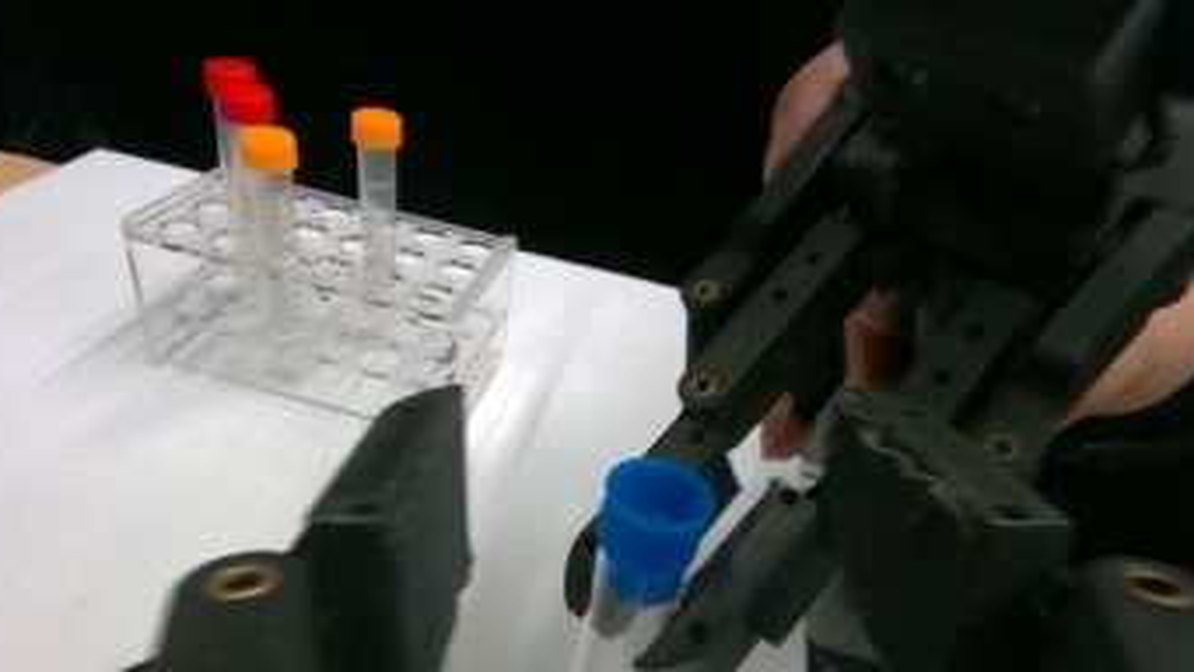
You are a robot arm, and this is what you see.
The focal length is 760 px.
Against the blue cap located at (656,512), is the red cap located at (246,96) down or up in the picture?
up
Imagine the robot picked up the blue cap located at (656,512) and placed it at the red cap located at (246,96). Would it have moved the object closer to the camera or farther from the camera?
farther
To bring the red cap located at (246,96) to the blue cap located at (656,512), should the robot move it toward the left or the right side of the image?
right
